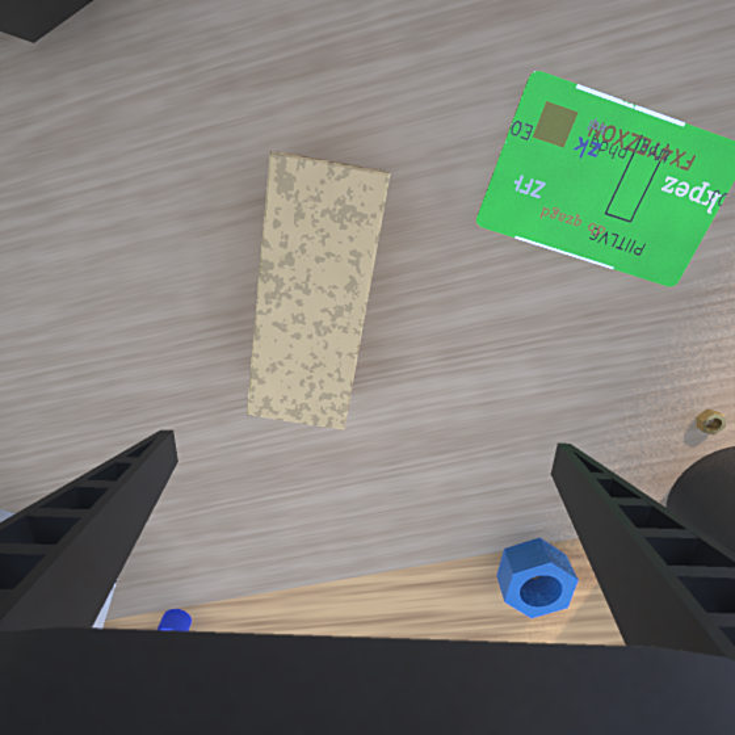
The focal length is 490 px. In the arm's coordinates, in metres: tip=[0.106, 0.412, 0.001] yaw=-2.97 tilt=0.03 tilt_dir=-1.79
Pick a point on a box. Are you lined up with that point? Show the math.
Box: pixel (313, 286)
Spot straight below the gripper: (366, 346)
Offset right in the image ~ -0.019 m
Offset up in the image ~ 0.032 m
Image right, in the arm's axes = (cos(yaw), sin(yaw)) = (cos(-2.97), sin(-2.97)) = (-0.985, -0.171)
Image up, in the arm's axes = (-sin(yaw), cos(yaw)) = (0.171, -0.985)
Move = offset right * image right + offset up * image up = -0.019 * (-0.985, -0.171) + 0.032 * (0.171, -0.985) = (0.024, -0.028) m
New position = tip + move = (0.106, 0.412) + (0.024, -0.028) = (0.130, 0.384) m
Distance to move = sqrt(0.024**2 + (-0.028)**2) = 0.037 m
Lined up (within 0.02 m)? 0.037 >= 0.02, so no
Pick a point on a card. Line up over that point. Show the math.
Card: pixel (607, 180)
Spot straight below the gripper: (366, 346)
Offset right in the image ~ 0.087 m
Offset up in the image ~ 0.068 m
Image right, in the arm's axes = (cos(yaw), sin(yaw)) = (cos(-2.97), sin(-2.97)) = (-0.985, -0.171)
Image up, in the arm's axes = (-sin(yaw), cos(yaw)) = (0.171, -0.985)
Move = offset right * image right + offset up * image up = 0.087 * (-0.985, -0.171) + 0.068 * (0.171, -0.985) = (-0.074, -0.082) m
New position = tip + move = (0.106, 0.412) + (-0.074, -0.082) = (0.032, 0.330) m
Distance to move = sqrt((-0.074)**2 + (-0.082)**2) = 0.110 m
Lined up to begin with (within 0.02 m)? 0.110 >= 0.02, so no
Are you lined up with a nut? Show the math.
Nut: pixel (538, 588)
Spot straight below the gripper: (366, 346)
Offset right in the image ~ 0.093 m
Offset up in the image ~ -0.127 m
Image right, in the arm's axes = (cos(yaw), sin(yaw)) = (cos(-2.97), sin(-2.97)) = (-0.985, -0.171)
Image up, in the arm's axes = (-sin(yaw), cos(yaw)) = (0.171, -0.985)
Move = offset right * image right + offset up * image up = 0.093 * (-0.985, -0.171) + (-0.127) * (0.171, -0.985) = (-0.113, 0.109) m
New position = tip + move = (0.106, 0.412) + (-0.113, 0.109) = (-0.007, 0.521) m
Distance to move = sqrt((-0.113)**2 + 0.109**2) = 0.157 m
Lined up (within 0.02 m)? 0.157 >= 0.02, so no
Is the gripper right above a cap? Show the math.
Cap: pixel (175, 620)
Spot straight below the gripper: (366, 346)
Offset right in the image ~ -0.096 m
Offset up in the image ~ -0.157 m
Image right, in the arm's axes = (cos(yaw), sin(yaw)) = (cos(-2.97), sin(-2.97)) = (-0.985, -0.171)
Image up, in the arm's axes = (-sin(yaw), cos(yaw)) = (0.171, -0.985)
Move = offset right * image right + offset up * image up = -0.096 * (-0.985, -0.171) + (-0.157) * (0.171, -0.985) = (0.068, 0.171) m
New position = tip + move = (0.106, 0.412) + (0.068, 0.171) = (0.174, 0.583) m
Distance to move = sqrt(0.068**2 + 0.171**2) = 0.184 m
Lined up (within 0.02 m)? 0.184 >= 0.02, so no
